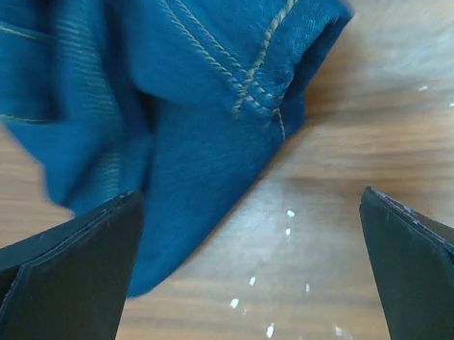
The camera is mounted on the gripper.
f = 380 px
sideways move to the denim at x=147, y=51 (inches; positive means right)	-1.6
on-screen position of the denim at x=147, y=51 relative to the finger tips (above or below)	above
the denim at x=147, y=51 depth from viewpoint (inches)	5.7
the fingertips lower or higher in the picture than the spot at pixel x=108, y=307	higher
